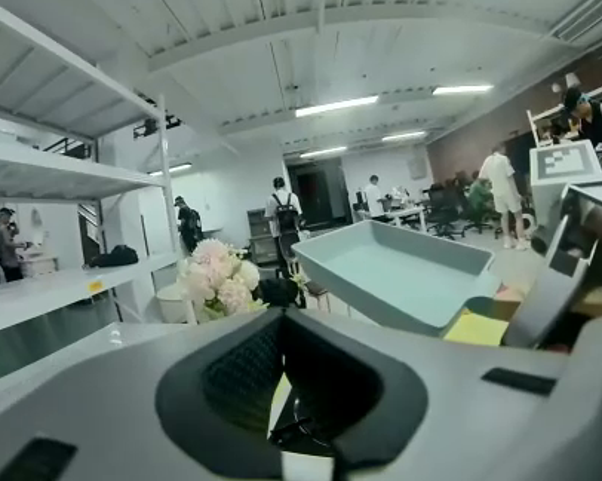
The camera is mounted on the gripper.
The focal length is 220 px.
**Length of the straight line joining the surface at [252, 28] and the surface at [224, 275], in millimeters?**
~2197 mm

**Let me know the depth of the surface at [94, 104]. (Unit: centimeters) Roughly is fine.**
~71 cm

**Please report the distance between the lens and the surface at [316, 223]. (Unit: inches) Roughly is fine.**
~200 in

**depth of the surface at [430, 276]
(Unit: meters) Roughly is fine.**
~0.28 m

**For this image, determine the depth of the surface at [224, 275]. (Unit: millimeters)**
~334 mm

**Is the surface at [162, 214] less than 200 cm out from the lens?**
nope

